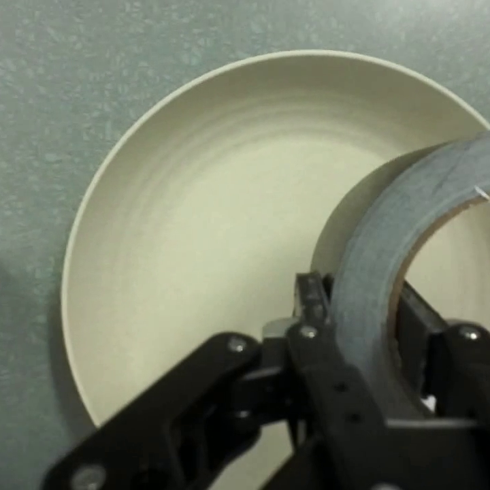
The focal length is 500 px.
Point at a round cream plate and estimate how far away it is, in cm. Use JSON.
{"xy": [225, 177], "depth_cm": 27.4}
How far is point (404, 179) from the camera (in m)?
0.150
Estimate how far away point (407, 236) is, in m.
0.148
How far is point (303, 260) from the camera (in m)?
0.281
